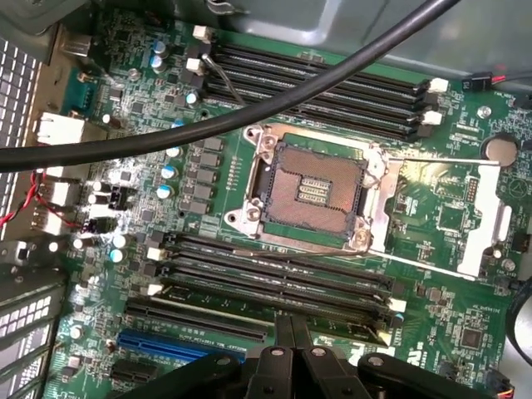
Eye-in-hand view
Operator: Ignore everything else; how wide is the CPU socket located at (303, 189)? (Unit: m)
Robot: 0.086 m
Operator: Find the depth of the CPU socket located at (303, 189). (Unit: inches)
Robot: 8.3 in
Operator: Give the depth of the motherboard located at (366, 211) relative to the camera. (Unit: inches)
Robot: 8.1 in
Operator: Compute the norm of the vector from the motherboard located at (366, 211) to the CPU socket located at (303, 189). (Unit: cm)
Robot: 4.2 cm
